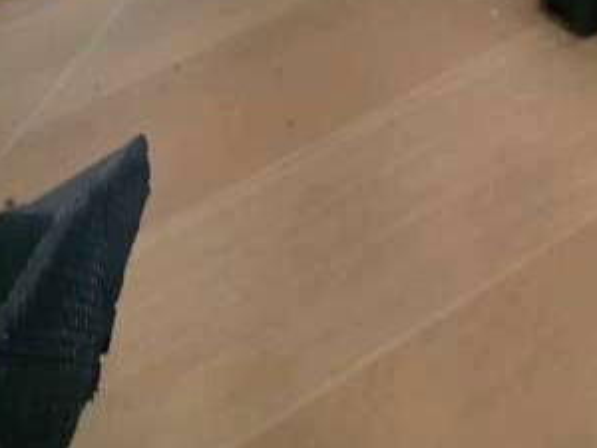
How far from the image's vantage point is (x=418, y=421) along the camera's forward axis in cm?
33.2

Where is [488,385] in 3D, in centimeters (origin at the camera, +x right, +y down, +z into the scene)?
(10.0, 6.3, 33.5)

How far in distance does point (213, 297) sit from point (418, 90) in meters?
0.189

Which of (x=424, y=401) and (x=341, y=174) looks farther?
(x=341, y=174)

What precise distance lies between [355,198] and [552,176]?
12.8 centimetres

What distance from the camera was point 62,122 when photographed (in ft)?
1.721

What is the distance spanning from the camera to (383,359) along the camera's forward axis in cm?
35.5

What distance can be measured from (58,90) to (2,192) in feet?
0.300

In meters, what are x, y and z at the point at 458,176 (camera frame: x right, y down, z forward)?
(0.106, -0.024, 0.417)

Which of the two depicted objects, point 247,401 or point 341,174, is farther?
point 341,174

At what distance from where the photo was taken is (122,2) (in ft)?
2.011

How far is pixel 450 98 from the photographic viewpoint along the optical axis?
18.08 inches

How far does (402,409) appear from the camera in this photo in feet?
1.108

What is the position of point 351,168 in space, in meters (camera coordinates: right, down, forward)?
(0.037, -0.029, 0.438)

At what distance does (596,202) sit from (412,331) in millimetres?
134

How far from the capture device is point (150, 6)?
602 millimetres

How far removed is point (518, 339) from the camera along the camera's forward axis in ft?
1.135

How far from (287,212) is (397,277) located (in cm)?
8.5

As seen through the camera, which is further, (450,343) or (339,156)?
(339,156)

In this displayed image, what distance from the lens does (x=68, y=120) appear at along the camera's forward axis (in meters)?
0.526

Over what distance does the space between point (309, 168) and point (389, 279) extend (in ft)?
0.310
